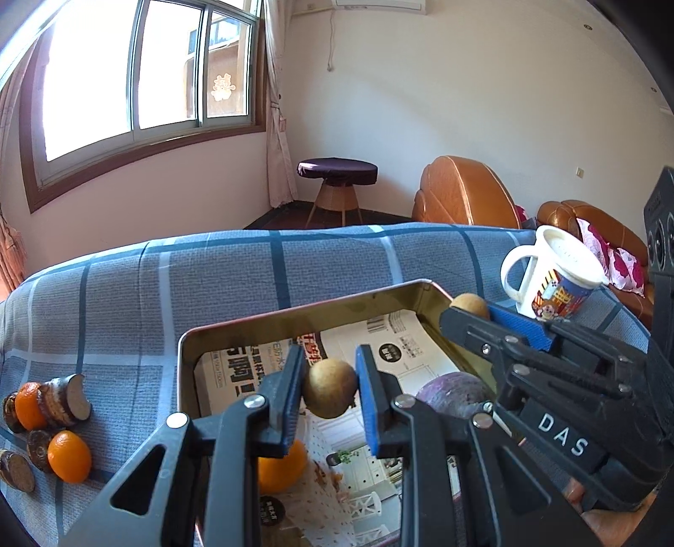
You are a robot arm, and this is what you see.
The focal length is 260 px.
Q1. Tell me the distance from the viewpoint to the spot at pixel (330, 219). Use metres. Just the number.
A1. 1.99

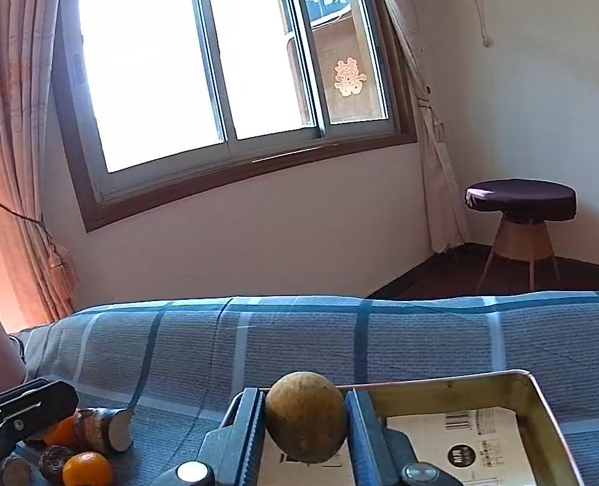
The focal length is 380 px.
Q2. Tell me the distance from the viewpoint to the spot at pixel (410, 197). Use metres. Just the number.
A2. 2.17

